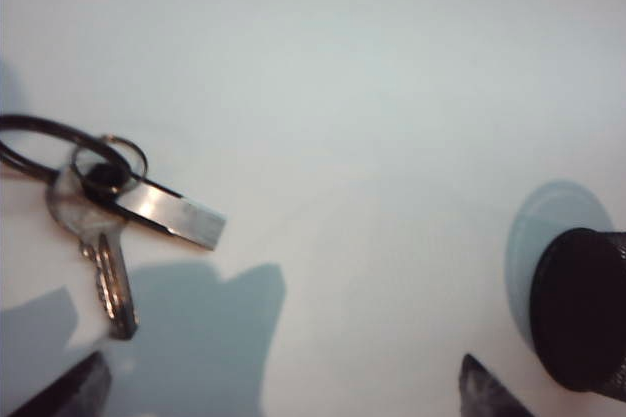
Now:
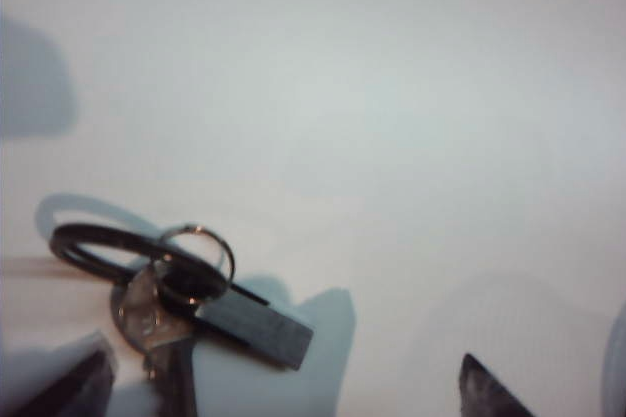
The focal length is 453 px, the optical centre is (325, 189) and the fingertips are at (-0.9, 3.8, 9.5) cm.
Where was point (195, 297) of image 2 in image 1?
[112, 187]
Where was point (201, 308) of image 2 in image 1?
[121, 197]
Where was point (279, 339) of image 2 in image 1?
[194, 225]
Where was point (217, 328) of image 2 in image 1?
[137, 215]
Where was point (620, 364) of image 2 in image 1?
[523, 253]
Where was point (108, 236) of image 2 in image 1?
[24, 122]
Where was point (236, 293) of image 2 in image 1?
[152, 188]
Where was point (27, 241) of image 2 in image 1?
out of view
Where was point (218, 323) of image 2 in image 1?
[138, 211]
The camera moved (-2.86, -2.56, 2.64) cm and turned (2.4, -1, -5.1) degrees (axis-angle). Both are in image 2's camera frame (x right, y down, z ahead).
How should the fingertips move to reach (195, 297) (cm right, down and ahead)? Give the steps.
In image 1: (112, 187)
Lens distortion: small
With the camera's turn undone = (112, 187) rotated by (-2.4, 1, 5.1) degrees = (122, 187)
Parallax in y = 187 - 297 = -110 px
Pixels from centre = 187 - 189 = -2 px
Depth = (focal length * move down - pixels from centre * move ahead) / parallax = (453 * (-2.56) - (-2) * 2.64) / (-110) = (-1159.68 - (-5.28)) / (-110) = -1154.4 / (-110) = 10.5 cm
Right of the camera = (x - centre x) * depth / focal length = (195 - 325) * 10.5 / 453 = -3.0 cm
Down from the camera = (y - centre y) * depth / focal length = (297 - 189) * 10.5 / 453 = 2.5 cm
Offset = (right, down, depth) - fingertips = (-3.0, 2.5, 10.5) - (-0.9, 3.8, 9.5) = (-2.1, -1.3, 1.0) cm
Between the fingers? maybe
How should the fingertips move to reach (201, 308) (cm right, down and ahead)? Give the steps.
In image 1: (121, 197)
Lens distortion: small
With the camera's turn undone = (121, 197) rotated by (-2.4, 1, 5.1) degrees = (130, 198)
Parallax in y = 198 - 308 = -110 px
Pixels from centre = 198 - 189 = 9 px
Depth = (focal length * move down - pixels from centre * move ahead) / parallax = (453 * (-2.56) - 9 * 2.64) / (-110) = (-1159.68 - 23.76) / (-110) = -1183.44 / (-110) = 10.8 cm
Right of the camera = (x - centre x) * depth / focal length = (201 - 325) * 10.8 / 453 = -3.0 cm
Down from the camera = (y - centre y) * depth / focal length = (308 - 189) * 10.8 / 453 = 2.8 cm
Offset = (right, down, depth) - fingertips = (-3.0, 2.8, 10.8) - (-0.9, 3.8, 9.5) = (-2.1, -1.0, 1.3) cm
Between the fingers? no
